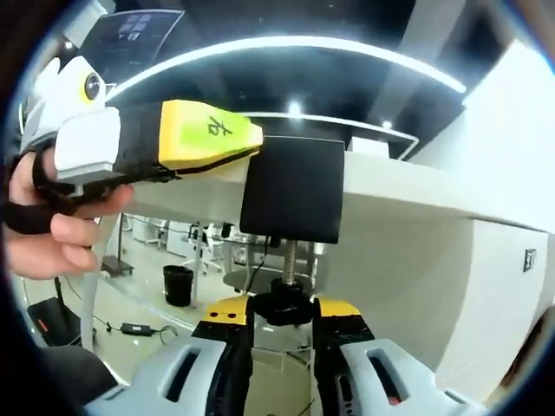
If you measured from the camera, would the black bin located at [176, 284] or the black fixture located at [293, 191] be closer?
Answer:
the black fixture
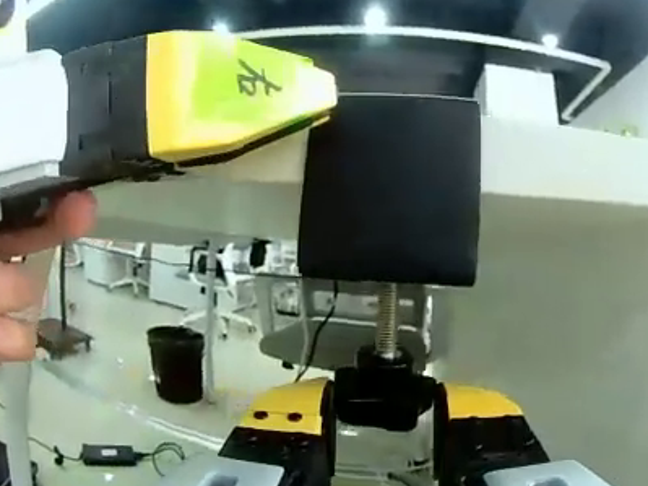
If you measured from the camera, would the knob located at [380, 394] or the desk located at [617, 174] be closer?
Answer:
the desk
